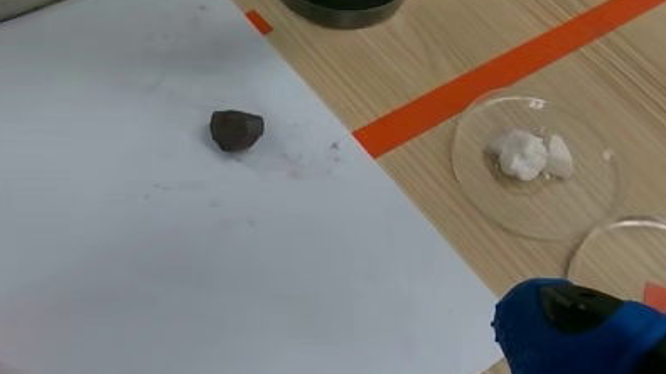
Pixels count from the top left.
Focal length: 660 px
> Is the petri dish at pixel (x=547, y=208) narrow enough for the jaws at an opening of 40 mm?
No.
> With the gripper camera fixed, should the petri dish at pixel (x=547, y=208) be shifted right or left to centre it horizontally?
Left.
